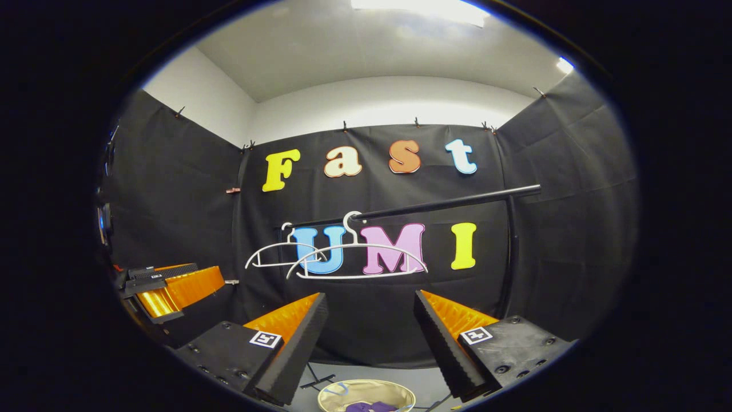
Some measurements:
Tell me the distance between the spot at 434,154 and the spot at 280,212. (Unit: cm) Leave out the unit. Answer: 96.3
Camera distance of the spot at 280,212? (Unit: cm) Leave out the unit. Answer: 97.0
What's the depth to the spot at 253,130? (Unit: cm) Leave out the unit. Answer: 138.7
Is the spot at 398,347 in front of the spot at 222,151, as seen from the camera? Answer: yes
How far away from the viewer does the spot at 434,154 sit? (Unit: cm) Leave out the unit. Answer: 96.4
